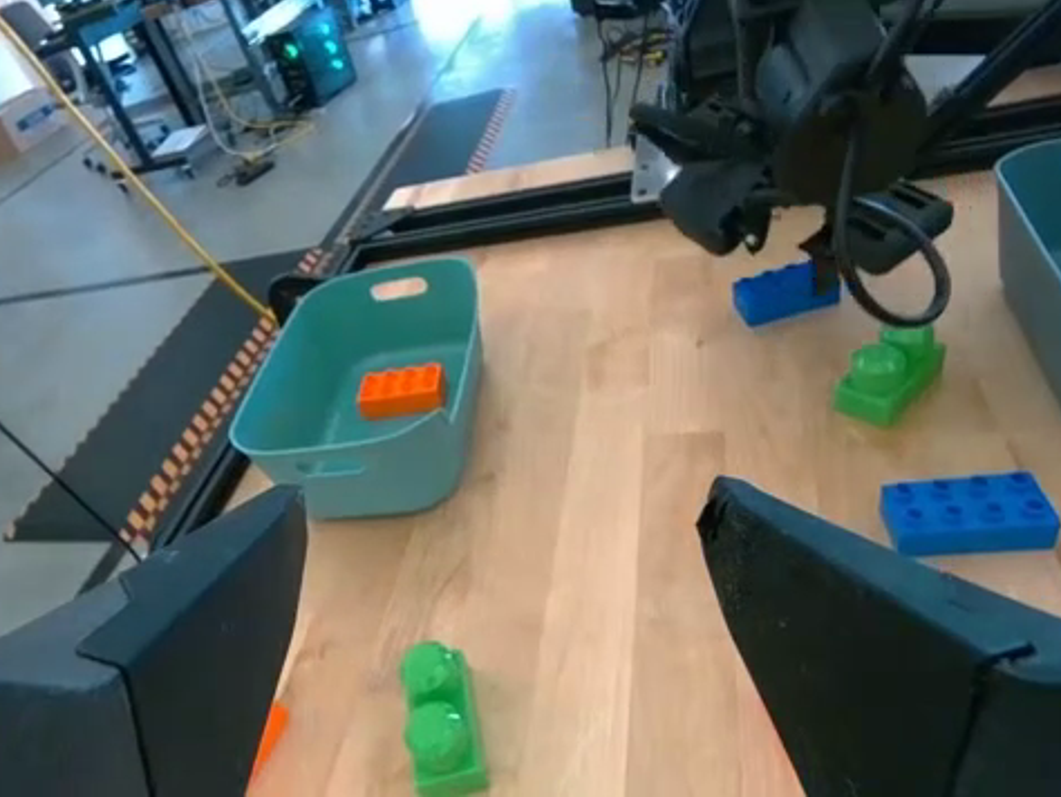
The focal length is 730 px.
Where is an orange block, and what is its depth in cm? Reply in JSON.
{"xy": [399, 392], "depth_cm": 55.0}
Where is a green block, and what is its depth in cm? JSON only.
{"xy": [444, 730], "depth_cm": 31.8}
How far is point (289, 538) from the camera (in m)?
0.098
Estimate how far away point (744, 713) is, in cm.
31.8
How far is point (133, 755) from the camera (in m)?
0.060
